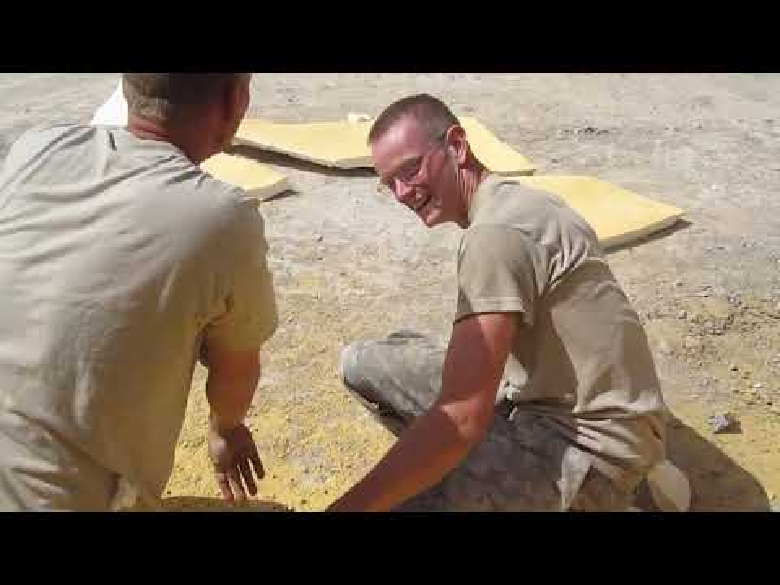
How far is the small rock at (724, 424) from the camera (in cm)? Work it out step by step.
Endpoints: (708, 423), (740, 422)
True size ≈ 13.4 cm
Apparent size = √((740 - 708)² + (423 - 422)²) = 32 px
Focal length ≈ 810 px
Depth = focal length · true size / apparent size = 810 · 13.4 / 32 = 339.2 cm
